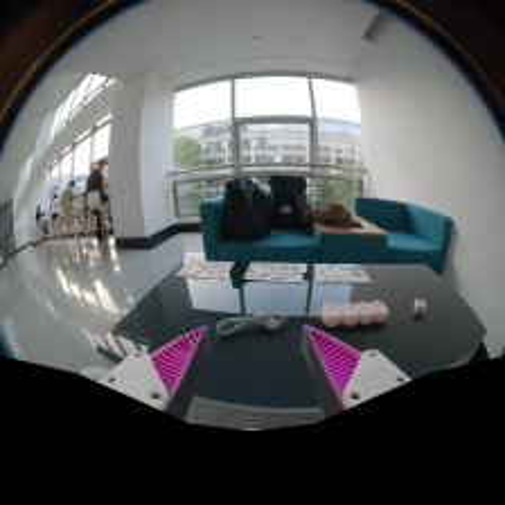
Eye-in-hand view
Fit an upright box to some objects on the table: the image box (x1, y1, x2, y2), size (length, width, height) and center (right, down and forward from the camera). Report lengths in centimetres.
white coiled cable: [216, 313, 286, 336]; [16.5, 4.0, 2.5]; [-0.3, 17.2, 45.3] cm

